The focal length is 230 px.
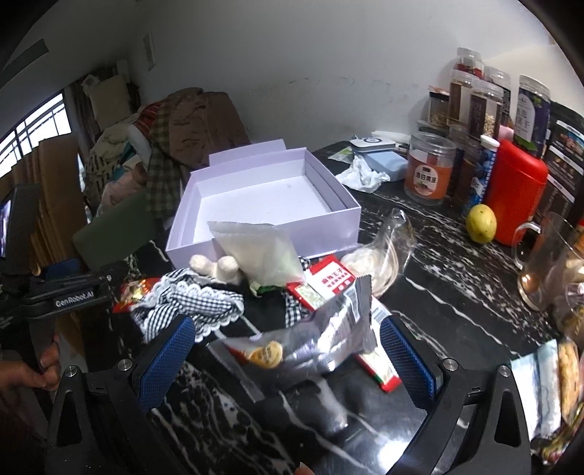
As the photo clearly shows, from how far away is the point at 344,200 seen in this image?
0.906 ft

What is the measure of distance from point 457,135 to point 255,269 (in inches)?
16.09

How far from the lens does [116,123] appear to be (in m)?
1.812

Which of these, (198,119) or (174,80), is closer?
(198,119)

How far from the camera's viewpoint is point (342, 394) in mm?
152

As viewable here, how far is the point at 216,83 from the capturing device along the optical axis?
2.761 feet

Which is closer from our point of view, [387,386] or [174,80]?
[387,386]

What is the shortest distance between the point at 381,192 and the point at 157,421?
1.464ft

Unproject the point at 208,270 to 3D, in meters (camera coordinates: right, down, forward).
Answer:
(-0.072, 0.019, 0.195)

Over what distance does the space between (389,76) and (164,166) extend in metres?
0.756

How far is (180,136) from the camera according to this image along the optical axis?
65.9cm

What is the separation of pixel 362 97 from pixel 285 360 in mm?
635

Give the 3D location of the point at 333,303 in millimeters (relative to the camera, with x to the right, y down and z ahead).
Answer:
(31, 37, 150)

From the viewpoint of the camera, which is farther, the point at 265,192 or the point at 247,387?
the point at 265,192

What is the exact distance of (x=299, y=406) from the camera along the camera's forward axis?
14.9 cm

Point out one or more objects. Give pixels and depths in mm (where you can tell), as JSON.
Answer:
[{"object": "red canister", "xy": [515, 197]}, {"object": "open lilac box", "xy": [270, 197], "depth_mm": 371}, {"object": "glass mug", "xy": [540, 259]}, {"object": "black-and-white checked cloth", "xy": [190, 303], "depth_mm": 177}, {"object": "lemon", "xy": [482, 223]}, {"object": "silver foil bag", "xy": [321, 336], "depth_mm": 132}]

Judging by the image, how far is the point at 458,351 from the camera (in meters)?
0.155

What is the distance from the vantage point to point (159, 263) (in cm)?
28.8
